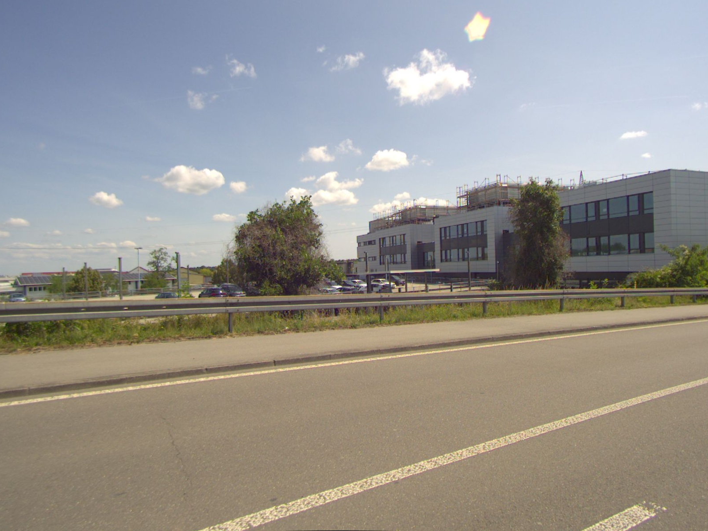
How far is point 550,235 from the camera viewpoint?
19.5 meters

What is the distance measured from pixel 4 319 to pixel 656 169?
5836cm

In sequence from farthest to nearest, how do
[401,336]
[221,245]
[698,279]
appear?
[698,279], [221,245], [401,336]

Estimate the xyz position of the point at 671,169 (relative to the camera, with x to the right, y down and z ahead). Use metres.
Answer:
(34.47, -10.08, 48.56)

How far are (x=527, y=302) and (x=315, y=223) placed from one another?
26.5 ft

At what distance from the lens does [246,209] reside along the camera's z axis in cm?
1347

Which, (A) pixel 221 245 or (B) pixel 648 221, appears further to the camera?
(B) pixel 648 221

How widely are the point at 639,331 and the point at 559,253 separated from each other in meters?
9.56

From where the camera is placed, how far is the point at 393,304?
1356cm

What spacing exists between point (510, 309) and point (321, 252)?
20.6 feet

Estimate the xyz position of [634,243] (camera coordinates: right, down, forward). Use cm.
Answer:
(3248, -248, 5162)

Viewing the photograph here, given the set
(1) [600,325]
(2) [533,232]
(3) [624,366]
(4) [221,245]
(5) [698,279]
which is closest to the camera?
(3) [624,366]

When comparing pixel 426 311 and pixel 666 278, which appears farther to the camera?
pixel 666 278

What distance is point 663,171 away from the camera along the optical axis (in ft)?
159

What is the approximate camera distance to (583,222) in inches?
2273

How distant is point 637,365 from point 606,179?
55932 millimetres

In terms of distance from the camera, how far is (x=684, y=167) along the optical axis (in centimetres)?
4918

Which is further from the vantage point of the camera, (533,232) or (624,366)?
(533,232)

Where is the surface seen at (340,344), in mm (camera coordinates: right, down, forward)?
(-251, 1335, 7705)

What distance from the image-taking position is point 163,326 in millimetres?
8801

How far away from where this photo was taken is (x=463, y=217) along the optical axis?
80.1 m

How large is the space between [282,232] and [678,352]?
9661 millimetres

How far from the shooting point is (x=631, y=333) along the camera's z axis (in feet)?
33.4
